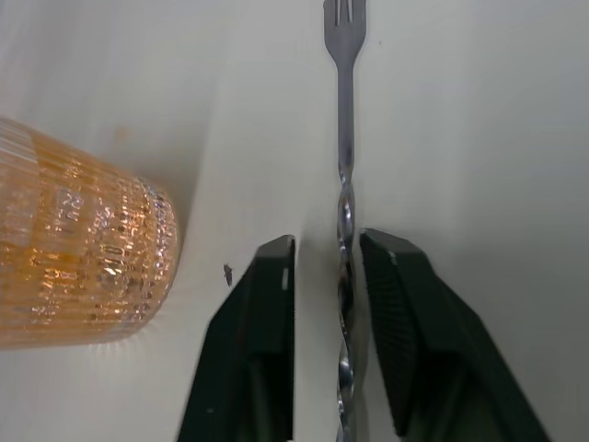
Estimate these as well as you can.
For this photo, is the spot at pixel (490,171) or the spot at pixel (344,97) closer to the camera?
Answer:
the spot at pixel (490,171)
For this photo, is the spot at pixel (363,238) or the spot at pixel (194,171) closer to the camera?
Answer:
the spot at pixel (363,238)
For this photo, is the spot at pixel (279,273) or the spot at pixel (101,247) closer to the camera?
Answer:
the spot at pixel (279,273)
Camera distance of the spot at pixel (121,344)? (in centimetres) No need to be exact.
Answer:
14cm
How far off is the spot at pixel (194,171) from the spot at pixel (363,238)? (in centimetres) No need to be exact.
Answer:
8cm
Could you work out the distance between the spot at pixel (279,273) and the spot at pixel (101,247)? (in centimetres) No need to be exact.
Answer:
7cm
